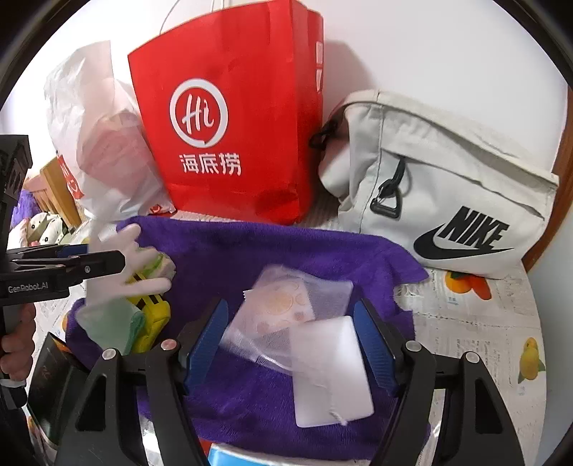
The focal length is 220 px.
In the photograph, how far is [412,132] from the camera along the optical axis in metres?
0.17

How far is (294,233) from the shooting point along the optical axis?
0.772 ft

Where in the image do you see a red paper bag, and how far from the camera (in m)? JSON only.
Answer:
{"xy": [232, 119], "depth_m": 0.195}

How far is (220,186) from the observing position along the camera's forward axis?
26.4 cm

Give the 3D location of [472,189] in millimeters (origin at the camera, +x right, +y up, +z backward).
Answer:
(182, 55, -160)

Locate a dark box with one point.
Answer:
[50,373]

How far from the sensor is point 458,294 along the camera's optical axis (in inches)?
8.27

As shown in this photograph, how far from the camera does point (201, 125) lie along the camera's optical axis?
207mm

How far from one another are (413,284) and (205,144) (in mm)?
292

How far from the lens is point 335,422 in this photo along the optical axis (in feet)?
0.34

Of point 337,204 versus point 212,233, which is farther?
point 337,204

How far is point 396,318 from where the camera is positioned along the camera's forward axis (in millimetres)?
152

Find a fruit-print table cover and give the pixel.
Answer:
(494, 329)

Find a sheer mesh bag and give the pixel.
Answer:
[282, 301]

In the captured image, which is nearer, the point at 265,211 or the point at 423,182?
the point at 423,182

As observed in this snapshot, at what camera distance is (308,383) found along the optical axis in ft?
0.41

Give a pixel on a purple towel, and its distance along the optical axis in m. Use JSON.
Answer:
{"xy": [251, 247], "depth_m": 0.249}

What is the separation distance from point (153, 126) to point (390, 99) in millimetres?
284

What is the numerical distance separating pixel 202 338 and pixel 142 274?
0.17 metres

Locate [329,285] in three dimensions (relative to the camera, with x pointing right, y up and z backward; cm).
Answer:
(3.4, -3.7, -19.4)

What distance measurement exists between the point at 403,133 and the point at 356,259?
136mm

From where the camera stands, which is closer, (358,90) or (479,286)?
(479,286)

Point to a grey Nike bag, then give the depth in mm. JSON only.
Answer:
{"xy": [440, 200], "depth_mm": 178}
